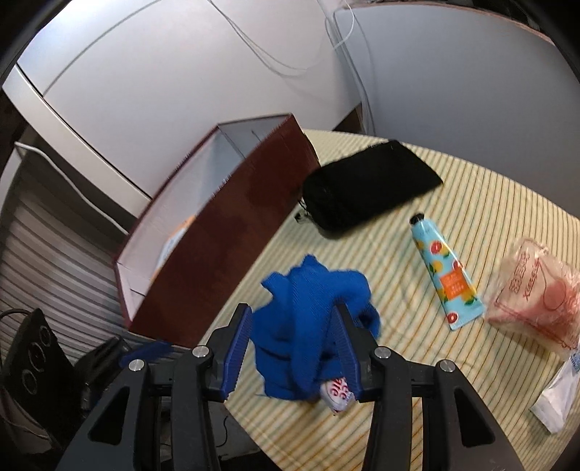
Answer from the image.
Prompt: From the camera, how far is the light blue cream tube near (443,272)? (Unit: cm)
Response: Roughly 15.9 cm

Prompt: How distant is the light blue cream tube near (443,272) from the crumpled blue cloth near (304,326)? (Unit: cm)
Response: Roughly 12.7 cm

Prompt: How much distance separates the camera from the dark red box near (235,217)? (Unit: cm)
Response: Roughly 23.2 cm

